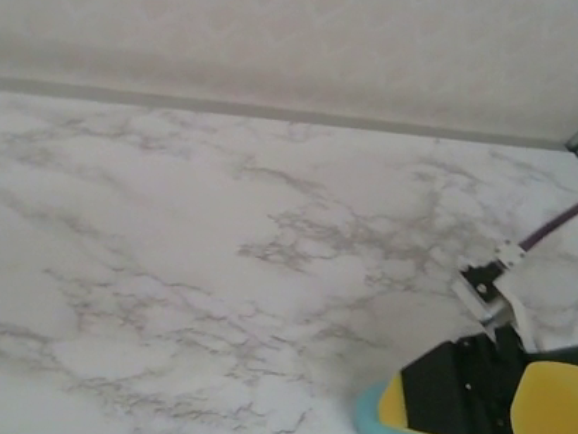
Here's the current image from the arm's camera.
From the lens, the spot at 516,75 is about 711mm away.
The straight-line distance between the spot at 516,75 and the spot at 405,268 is 335mm.
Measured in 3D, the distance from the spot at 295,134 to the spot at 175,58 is 146mm.
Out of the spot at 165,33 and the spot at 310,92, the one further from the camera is the spot at 310,92.
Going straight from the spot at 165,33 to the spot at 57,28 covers 98mm.
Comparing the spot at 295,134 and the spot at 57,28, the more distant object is the spot at 295,134.
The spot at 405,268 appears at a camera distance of 527mm.
